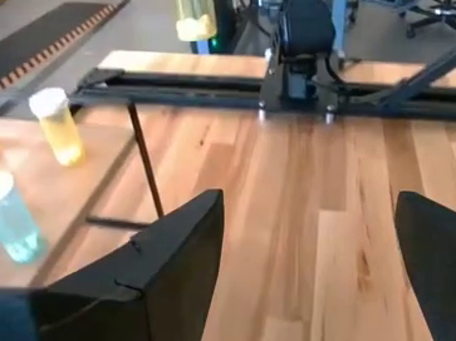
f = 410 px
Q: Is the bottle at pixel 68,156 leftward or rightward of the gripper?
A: Left.
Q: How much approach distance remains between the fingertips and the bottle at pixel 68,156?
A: 0.226 metres.
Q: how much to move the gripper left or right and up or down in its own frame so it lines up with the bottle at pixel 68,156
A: 0.195 metres to the left, then 0.077 metres down.
